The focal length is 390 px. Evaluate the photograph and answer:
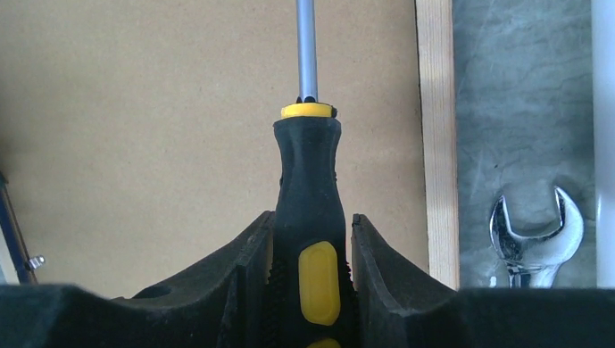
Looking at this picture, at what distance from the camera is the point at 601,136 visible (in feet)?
0.518

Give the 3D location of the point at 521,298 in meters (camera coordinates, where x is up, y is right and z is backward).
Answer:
(-0.011, 0.018, -0.032)

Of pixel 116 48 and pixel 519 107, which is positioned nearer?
pixel 519 107

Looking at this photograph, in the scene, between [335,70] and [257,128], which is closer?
[335,70]

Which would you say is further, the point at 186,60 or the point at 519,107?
the point at 186,60

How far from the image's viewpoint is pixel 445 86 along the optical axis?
185mm

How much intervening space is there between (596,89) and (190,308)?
17.8 centimetres

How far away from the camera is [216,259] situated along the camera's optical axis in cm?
9.8

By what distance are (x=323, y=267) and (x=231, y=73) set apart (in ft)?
0.454

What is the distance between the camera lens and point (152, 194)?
25.6cm

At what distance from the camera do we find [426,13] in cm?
17.8

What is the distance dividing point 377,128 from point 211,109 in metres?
0.095

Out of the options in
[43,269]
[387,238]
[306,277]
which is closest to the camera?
[306,277]

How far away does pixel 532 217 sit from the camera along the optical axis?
19.1 centimetres

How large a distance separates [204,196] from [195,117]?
49 millimetres

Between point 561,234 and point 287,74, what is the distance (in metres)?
0.160

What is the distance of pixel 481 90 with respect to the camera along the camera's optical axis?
18.3cm

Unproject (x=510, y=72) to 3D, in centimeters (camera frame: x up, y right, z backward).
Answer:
(4.8, 9.6, -17.7)

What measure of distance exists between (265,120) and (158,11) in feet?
0.282

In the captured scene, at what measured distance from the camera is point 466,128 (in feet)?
0.623

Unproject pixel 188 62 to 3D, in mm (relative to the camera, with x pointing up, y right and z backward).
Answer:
(63, -67, -222)

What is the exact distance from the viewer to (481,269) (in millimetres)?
207

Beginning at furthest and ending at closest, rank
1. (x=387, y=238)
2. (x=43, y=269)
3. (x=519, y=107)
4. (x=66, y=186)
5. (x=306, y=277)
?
(x=43, y=269), (x=66, y=186), (x=387, y=238), (x=519, y=107), (x=306, y=277)
